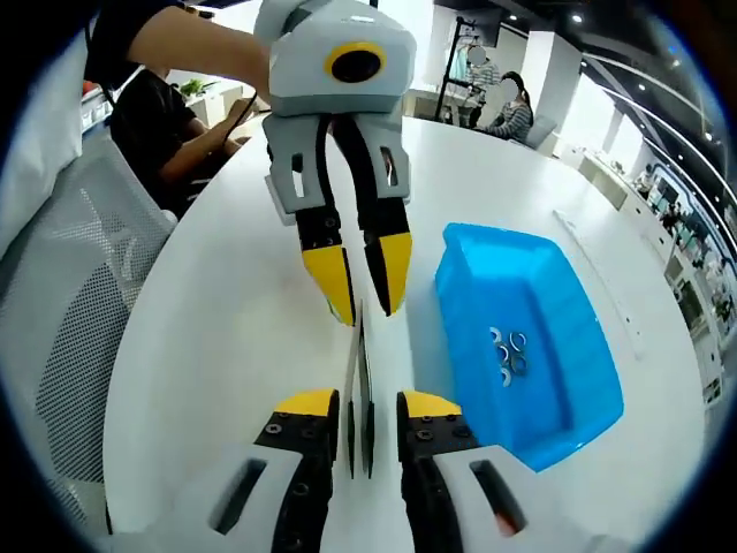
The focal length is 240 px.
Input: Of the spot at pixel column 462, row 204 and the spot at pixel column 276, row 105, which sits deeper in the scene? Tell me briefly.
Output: It's the spot at pixel column 462, row 204.
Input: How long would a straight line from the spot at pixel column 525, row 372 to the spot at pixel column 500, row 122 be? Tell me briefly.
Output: Best guess: 2282 millimetres.
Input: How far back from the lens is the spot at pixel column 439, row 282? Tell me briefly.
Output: Its depth is about 185 millimetres.
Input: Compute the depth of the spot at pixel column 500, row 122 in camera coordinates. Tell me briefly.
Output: 1571 millimetres.
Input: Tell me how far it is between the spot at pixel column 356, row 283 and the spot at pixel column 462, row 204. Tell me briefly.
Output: Roughly 190 millimetres.
